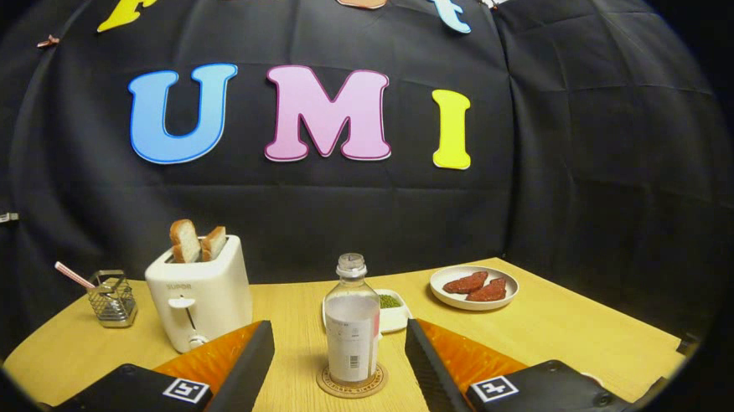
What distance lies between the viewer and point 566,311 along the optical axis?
0.423 m

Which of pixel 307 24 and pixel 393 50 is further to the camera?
pixel 393 50

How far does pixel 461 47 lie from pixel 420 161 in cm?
61.0

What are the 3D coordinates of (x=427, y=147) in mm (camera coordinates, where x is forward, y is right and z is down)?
(817, 189, -206)

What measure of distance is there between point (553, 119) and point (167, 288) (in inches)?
51.18

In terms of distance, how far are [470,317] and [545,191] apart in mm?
795

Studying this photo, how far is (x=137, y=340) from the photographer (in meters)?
0.277

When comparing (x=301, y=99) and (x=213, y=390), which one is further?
(x=301, y=99)

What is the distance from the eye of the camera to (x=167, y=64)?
47.9cm

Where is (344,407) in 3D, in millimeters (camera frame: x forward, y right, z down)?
(219, -18, 250)

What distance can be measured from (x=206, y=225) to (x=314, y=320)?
375mm

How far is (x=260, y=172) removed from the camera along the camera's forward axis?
0.618 meters

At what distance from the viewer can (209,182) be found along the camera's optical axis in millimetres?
569

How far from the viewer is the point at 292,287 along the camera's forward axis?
21.83 inches

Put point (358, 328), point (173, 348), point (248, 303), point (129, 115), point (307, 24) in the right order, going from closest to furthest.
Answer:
point (358, 328) → point (173, 348) → point (248, 303) → point (129, 115) → point (307, 24)

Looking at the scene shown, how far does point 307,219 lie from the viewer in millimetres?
679

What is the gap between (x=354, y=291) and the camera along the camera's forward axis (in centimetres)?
25.7

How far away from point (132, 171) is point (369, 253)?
685mm

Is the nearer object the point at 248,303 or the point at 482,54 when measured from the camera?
the point at 248,303

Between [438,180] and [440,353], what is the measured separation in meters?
0.791

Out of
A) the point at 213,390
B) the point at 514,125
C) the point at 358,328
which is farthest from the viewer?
the point at 514,125

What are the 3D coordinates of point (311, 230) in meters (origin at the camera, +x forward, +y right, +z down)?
(0.685, -0.141, 0.072)

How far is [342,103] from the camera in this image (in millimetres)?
685
